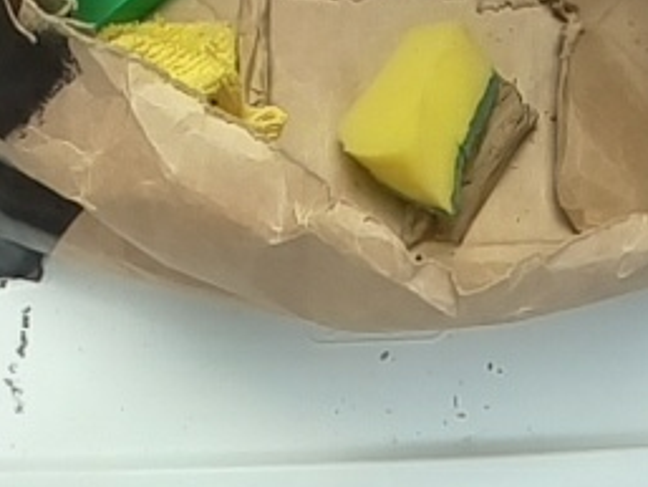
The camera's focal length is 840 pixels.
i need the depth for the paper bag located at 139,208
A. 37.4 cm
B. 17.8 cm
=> B
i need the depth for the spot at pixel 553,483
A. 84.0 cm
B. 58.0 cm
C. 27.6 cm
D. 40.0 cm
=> C
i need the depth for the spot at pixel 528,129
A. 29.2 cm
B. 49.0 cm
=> A
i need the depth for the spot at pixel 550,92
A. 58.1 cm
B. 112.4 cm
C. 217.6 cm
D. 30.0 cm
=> D
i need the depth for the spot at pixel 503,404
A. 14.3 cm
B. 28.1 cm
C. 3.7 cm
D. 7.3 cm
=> B
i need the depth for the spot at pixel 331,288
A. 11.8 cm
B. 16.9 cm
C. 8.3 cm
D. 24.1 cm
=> B
